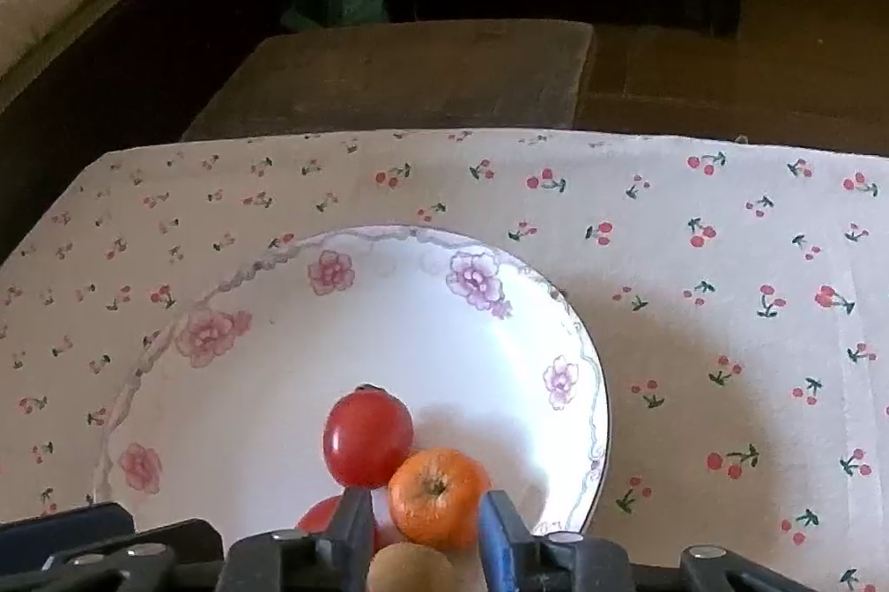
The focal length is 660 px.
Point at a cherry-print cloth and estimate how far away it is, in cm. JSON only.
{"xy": [811, 330], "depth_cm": 23.5}
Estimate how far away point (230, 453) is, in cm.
25.3
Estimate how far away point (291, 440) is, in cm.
25.3
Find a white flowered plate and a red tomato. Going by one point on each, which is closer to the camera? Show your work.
White flowered plate: at (213, 430), depth ≈ 25.8 cm
Red tomato: at (370, 425), depth ≈ 21.9 cm
Depths: 21.9 < 25.8
Closer: red tomato
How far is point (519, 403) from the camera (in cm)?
23.6
